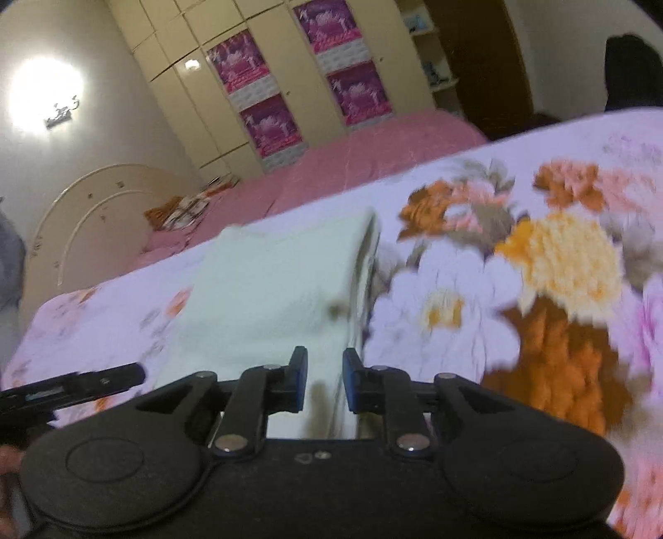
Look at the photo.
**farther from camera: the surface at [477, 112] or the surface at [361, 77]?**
The surface at [477, 112].

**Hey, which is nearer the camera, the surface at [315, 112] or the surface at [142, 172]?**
The surface at [142, 172].

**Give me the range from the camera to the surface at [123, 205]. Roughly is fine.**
1.5 meters.

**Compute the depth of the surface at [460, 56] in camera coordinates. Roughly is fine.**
2.0 meters.

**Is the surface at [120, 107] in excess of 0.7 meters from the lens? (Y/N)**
Y.

